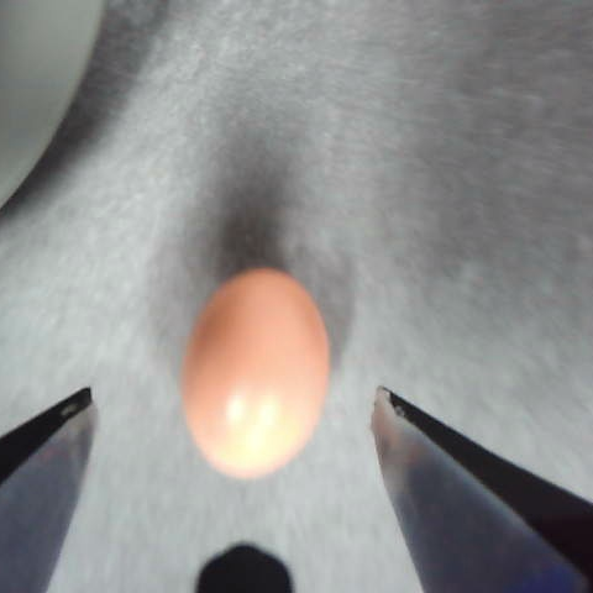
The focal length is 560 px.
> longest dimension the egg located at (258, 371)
about 0.061 m
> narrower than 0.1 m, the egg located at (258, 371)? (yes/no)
yes
